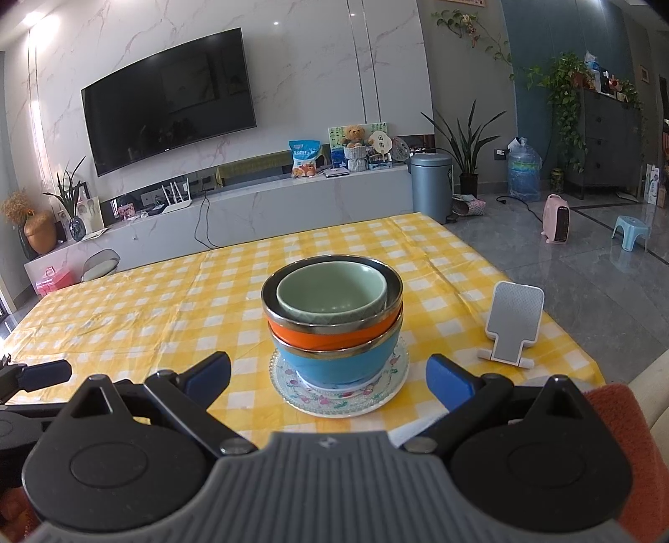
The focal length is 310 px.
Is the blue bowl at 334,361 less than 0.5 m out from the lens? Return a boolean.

true

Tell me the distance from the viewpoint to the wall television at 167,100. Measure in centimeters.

~156 cm

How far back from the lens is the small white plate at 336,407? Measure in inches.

~10 in

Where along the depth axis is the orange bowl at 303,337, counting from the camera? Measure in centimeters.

~24 cm

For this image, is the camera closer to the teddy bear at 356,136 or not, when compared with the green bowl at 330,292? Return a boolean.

false

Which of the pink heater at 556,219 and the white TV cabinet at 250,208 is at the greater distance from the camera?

the white TV cabinet

